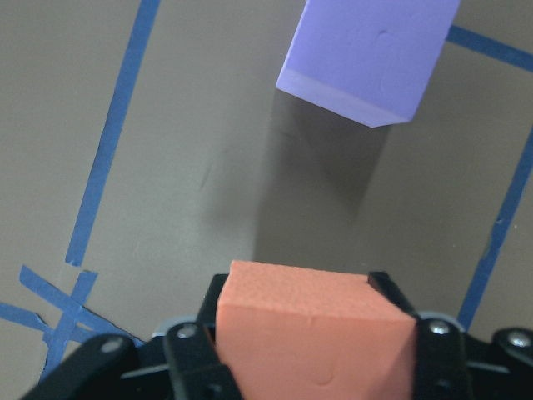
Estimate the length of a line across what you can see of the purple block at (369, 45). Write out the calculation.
Real span ≈ 6.2 cm
Edges: (301, 19), (432, 70)
Span in pixels = √((432 − 301)² + (70 − 19)²) = 141 px
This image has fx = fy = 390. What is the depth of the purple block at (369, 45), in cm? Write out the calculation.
Depth = focal length × real span ÷ span in pixels = 390 × 6.2 ÷ 141 = 17.1 cm
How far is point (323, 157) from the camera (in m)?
0.236
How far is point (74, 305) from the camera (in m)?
0.239
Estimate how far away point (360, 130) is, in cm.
23.5
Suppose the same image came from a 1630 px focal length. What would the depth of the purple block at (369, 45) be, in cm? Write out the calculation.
Depth = focal length × real span ÷ span in pixels = 1630 × 6.2 ÷ 141 = 71.7 cm
